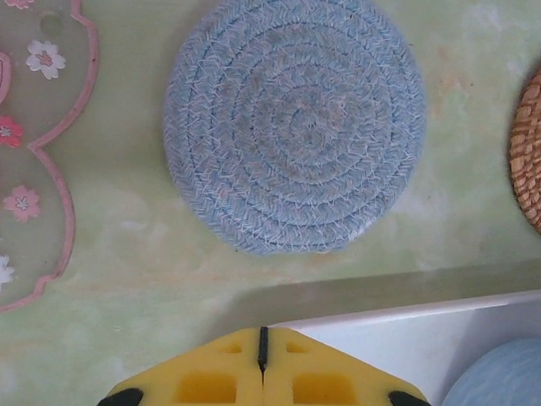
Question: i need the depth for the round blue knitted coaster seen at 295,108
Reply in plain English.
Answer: The camera is separated from the round blue knitted coaster seen at 295,108 by 14.8 cm.

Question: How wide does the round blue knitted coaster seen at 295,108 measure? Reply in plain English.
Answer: To fit around the round blue knitted coaster seen at 295,108, the fingers should spread 10.6 cm.

